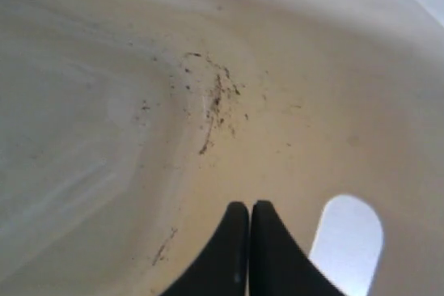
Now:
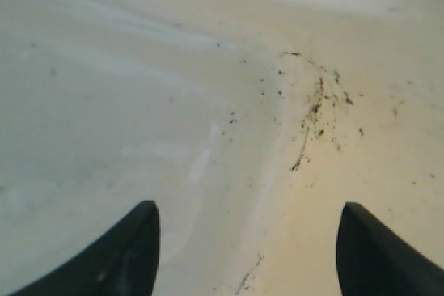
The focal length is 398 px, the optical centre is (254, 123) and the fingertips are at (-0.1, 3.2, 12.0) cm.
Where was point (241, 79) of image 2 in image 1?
[153, 74]
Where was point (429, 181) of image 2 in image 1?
[287, 149]
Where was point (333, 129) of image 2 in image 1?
[229, 117]
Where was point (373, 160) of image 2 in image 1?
[254, 137]
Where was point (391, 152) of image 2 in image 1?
[265, 129]
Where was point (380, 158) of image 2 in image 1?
[258, 135]
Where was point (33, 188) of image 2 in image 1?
out of view
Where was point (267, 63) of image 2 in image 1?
[174, 61]
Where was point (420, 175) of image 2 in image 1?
[281, 145]
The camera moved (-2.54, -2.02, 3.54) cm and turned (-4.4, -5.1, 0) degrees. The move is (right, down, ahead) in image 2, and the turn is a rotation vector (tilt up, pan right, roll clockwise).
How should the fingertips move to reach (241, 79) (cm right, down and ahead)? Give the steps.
Match in image 1: (153, 74)
Lens distortion: small
Corrected for the turn = (153, 74) rotated by (4.4, 5.1, 0) degrees = (189, 44)
Shift in x = 189 − 241 = -52 px
Pixels from centre = 189 − 254 = -65 px
Depth = (focal length × move right − pixels from centre × move ahead) / shift = (398 × (-2.54) − (-65) × 3.54) / (-52) = (-1010.92 − (-230.1)) / (-52) = -780.82 / (-52) = 15.0 cm
Right of the camera = (x − centre x) × depth / focal length = (241 − 254) × 15.0 / 398 = -0.5 cm
Down from the camera = (y − centre y) × depth / focal length = (79 − 123) × 15.0 / 398 = -1.7 cm
From the fingertips = (right, down, depth) − fingertips = (-0.5, -1.7, 15.0) − (-0.1, 3.2, 12.0) = (-0.4, -4.9, 3.0) cm
Between the fingers? no
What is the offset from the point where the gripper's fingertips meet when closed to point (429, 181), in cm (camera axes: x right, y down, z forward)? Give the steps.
Match in image 1: (287, 149)
Lens distortion: small
Corrected for the turn = (287, 149) rotated by (4.4, 5.1, 0) degrees = (323, 119)
Shift in x = 323 − 429 = -106 px
Pixels from centre = 323 − 254 = 69 px
Depth = (focal length × move right − pixels from centre × move ahead) / shift = (398 × (-2.54) − 69 × 3.54) / (-106) = (-1010.92 − 244.26) / (-106) = -1255.18 / (-106) = 11.8 cm
Right of the camera = (x − centre x) × depth / focal length = (429 − 254) × 11.8 / 398 = 5.2 cm
Down from the camera = (y − centre y) × depth / focal length = (181 − 123) × 11.8 / 398 = 1.7 cm
From the fingertips = (right, down, depth) − fingertips = (5.2, 1.7, 11.8) − (-0.1, 3.2, 12.0) = (5.3, -1.5, -0.2) cm
Between the fingers? no
